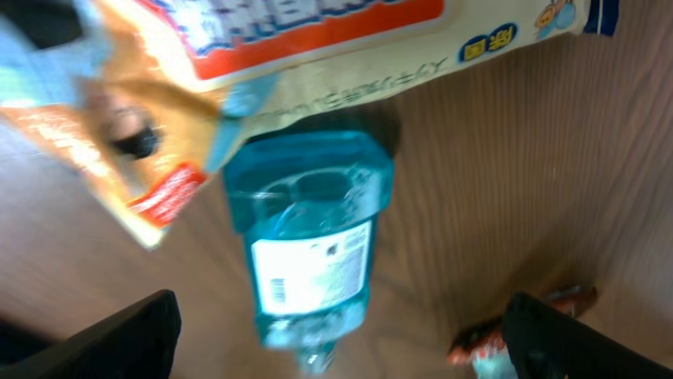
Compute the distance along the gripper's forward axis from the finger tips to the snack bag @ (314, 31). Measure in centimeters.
Approximately 4.2 centimeters.
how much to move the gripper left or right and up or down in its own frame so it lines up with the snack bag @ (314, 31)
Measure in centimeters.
Left: 0.6 centimeters / up: 7.0 centimeters.
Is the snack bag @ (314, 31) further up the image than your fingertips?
Yes.
